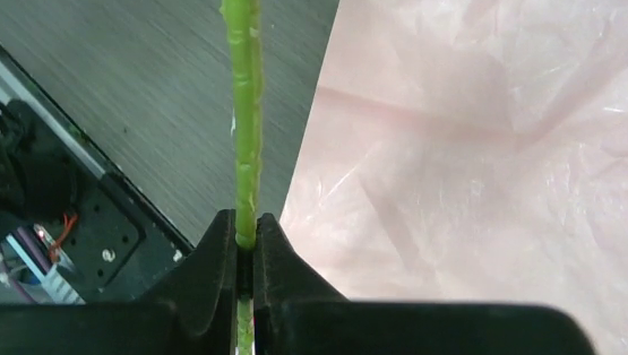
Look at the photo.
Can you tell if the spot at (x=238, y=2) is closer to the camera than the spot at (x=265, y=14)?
Yes.
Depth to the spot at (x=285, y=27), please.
Roughly 37.9 centimeters from the viewpoint.
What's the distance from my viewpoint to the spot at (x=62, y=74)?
Depth: 43.5 centimeters.
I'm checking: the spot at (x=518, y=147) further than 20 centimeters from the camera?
Yes.
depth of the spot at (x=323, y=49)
37.0 centimeters or so.
